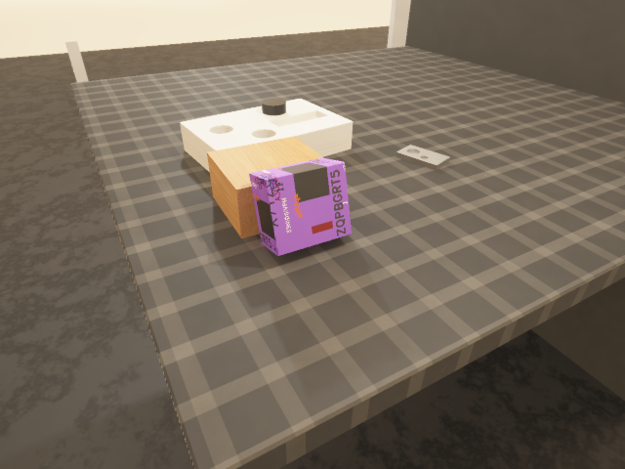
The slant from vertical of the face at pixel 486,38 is 0 degrees.
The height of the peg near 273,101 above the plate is 0.015 meters.
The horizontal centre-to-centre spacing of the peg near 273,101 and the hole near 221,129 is 0.101 meters.
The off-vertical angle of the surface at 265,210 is 0 degrees.
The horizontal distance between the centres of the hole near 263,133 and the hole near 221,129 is 0.060 meters.
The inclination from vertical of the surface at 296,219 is 16 degrees.
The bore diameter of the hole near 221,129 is 0.032 meters.
